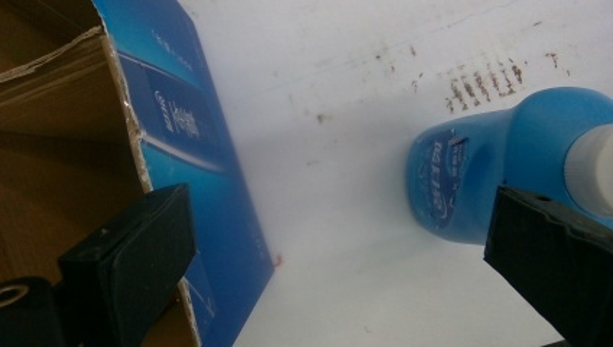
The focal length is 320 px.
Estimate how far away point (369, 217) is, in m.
0.284
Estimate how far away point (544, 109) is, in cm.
12.3
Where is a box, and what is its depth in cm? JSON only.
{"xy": [113, 129], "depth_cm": 23.5}
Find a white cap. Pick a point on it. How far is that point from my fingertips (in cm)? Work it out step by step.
Where the fingertips would meet: pixel (333, 194), depth ~ 11.4 cm
White cap: pixel (589, 165), depth ~ 10.0 cm
Ahead = object depth - fingertip depth = 10.0 - 11.4 = -1.4 cm
Right of the fingertips ~ 8.1 cm
Down from the fingertips ~ -1.0 cm
Total distance = sqrt(ahead**2 + right**2 + down**2) = sqrt((-1.4)**2 + 8.1**2 + (-1.0)**2) = 8.3 cm
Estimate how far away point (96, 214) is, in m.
0.222
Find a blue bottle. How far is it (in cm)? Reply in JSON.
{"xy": [535, 148], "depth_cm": 11.9}
